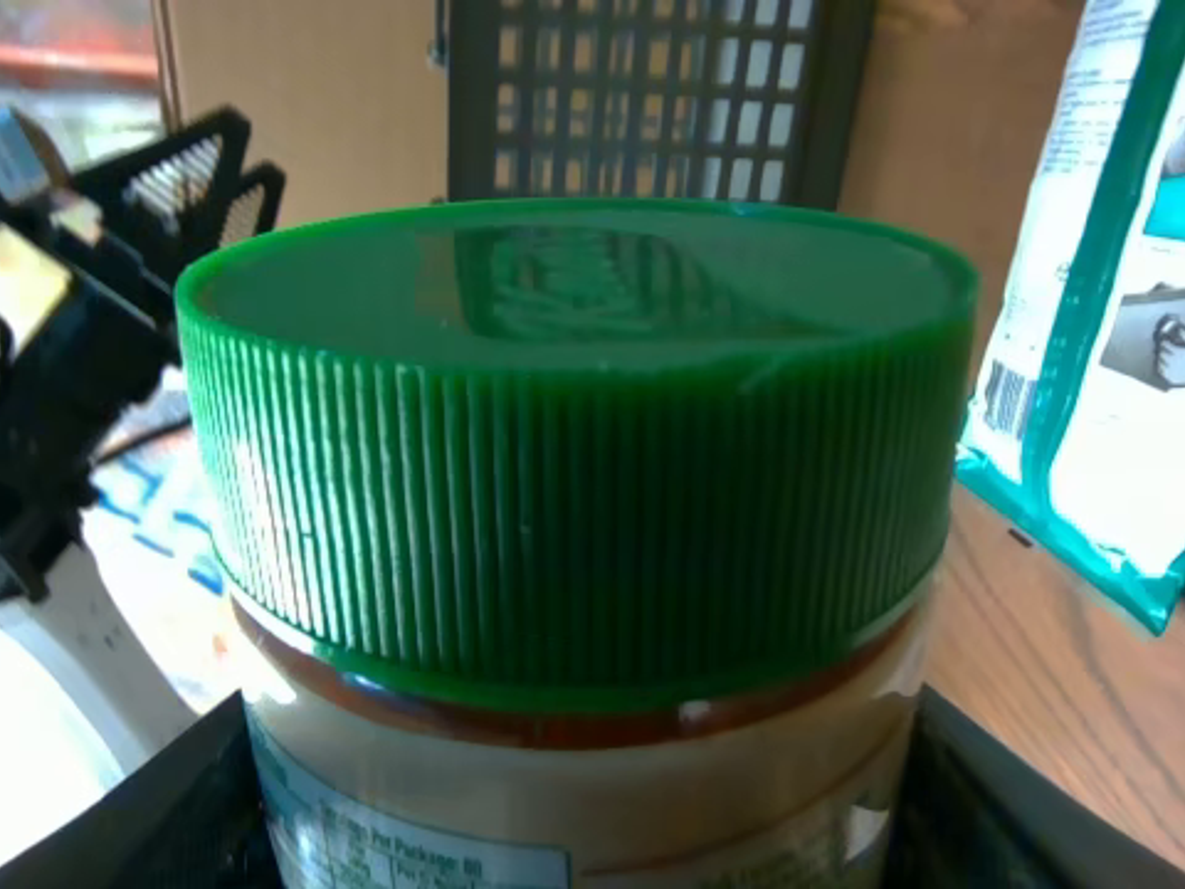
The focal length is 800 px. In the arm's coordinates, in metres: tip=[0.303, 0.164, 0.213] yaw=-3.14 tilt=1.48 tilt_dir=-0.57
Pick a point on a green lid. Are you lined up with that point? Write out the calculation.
Green lid: pixel (573, 423)
Going straight down, the gripper lands: right of the picture
Offset right in the picture ≈ 0.051 m (as if seen from straight overhead; perspective puts the point's pixel left of the landing spot)
Offset up in the picture ≈ 0.030 m
Picture right, in the arm's axes = (cos(yaw), sin(yaw)) = (cos(-3.14), sin(-3.14)) = (-1.000, -0.002)
Picture up, in the arm's axes = (-sin(yaw), cos(yaw)) = (0.002, -1.000)
Move = offset right × picture right + offset up × picture up = 0.051 × (-1.000, -0.002) + 0.030 × (0.002, -1.000) = (-0.051, -0.030) m
New position = tip + move = (0.303, 0.164) + (-0.051, -0.030) = (0.252, 0.134) m
Length of the move = √((-0.051)² + (-0.030)²) = 0.059 m
Lined up (within 0.02 m)? 0.059 ≥ 0.02, so no
